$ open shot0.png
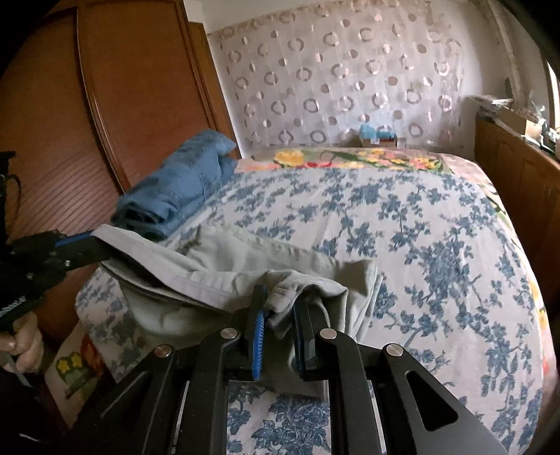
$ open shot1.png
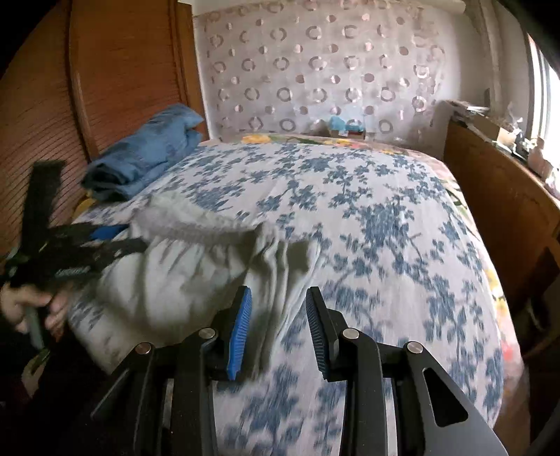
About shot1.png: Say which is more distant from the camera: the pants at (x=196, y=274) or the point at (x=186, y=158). Farther: the point at (x=186, y=158)
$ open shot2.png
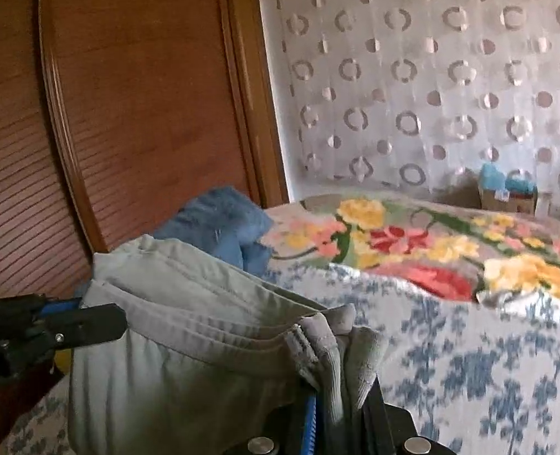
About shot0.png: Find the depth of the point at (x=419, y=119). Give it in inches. Its depth is about 53.0 inches.
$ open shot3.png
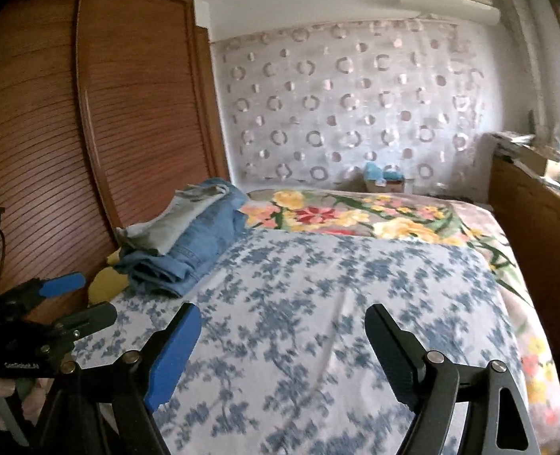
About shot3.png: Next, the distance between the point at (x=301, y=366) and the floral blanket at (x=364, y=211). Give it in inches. Roughly 39.7 inches.
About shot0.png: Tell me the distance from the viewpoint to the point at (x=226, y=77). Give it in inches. Close to 67.0 inches.
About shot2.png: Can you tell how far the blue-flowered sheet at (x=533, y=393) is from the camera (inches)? About 8.9 inches from the camera.
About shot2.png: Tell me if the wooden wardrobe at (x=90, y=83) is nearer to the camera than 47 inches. Yes
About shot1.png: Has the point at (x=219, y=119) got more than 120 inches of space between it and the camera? No
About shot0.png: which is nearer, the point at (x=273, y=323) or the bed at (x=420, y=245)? The point at (x=273, y=323) is the nearer one.
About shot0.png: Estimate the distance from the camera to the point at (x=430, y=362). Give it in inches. Around 5.0 inches.
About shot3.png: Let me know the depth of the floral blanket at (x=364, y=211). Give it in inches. That's 45.8 inches.
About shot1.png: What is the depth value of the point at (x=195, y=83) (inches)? Roughly 66.1 inches.
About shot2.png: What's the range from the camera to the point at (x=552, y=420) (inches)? 7.7 inches.
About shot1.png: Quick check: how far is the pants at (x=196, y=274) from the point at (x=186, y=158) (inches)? Roughly 15.4 inches in a straight line.
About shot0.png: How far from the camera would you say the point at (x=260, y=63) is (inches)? It's roughly 59.9 inches from the lens.
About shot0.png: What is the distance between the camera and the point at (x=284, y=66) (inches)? Somewhere near 58.4 inches.
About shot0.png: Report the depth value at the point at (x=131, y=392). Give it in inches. That's 2.0 inches.
